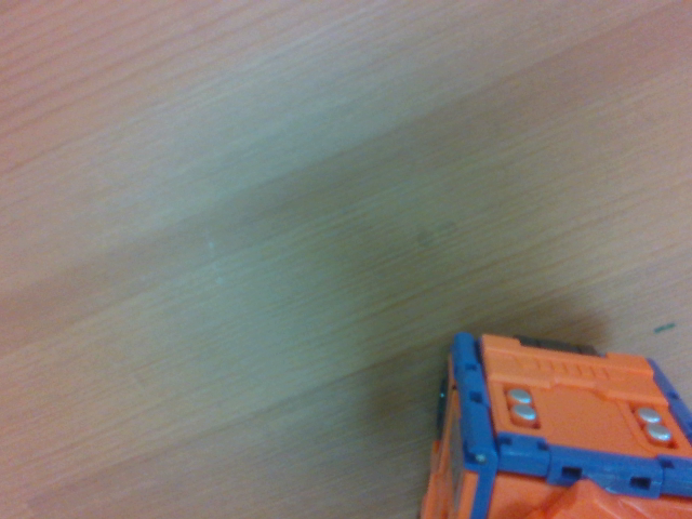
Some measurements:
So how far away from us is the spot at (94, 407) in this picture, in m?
I'd say 0.186m.
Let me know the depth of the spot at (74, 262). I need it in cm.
Looks like 17.4cm.
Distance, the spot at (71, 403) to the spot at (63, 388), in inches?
Estimated: 0.2in.
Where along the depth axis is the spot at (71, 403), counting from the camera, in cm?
The spot at (71, 403) sits about 18.6cm away.
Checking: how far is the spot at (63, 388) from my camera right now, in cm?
18.5cm from the camera.
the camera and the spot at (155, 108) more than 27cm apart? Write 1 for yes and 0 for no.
0
